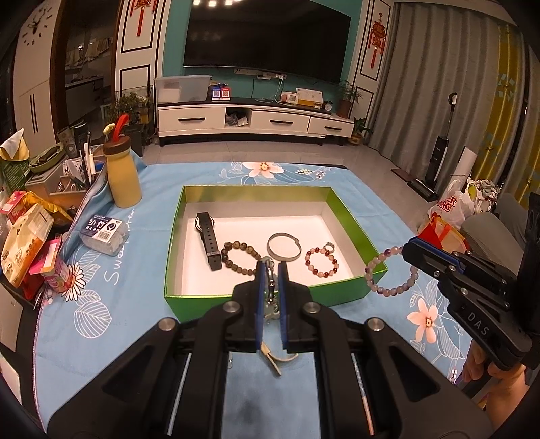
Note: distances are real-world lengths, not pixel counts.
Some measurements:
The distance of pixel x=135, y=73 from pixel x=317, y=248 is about 215.0cm.
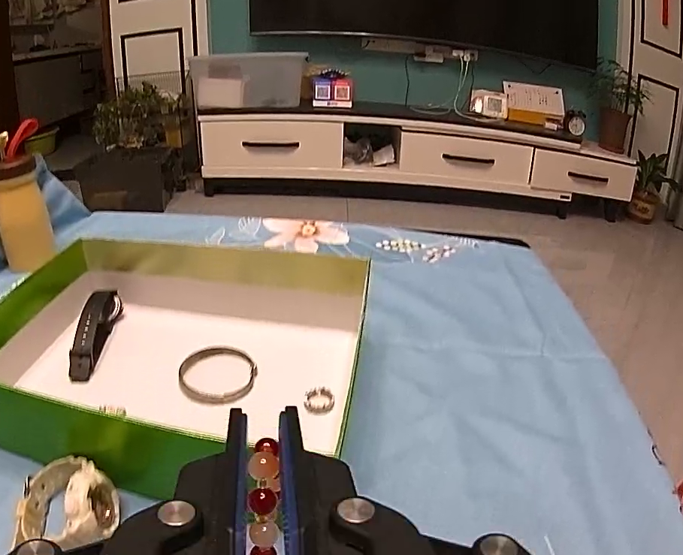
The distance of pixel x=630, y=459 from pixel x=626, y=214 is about 239.0cm.
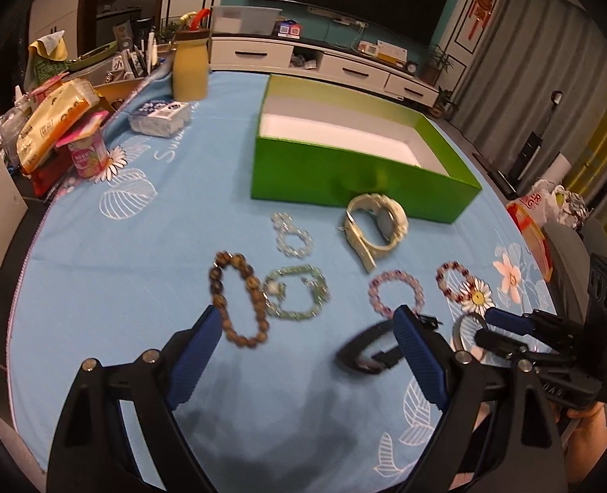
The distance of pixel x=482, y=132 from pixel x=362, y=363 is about 283.1cm.
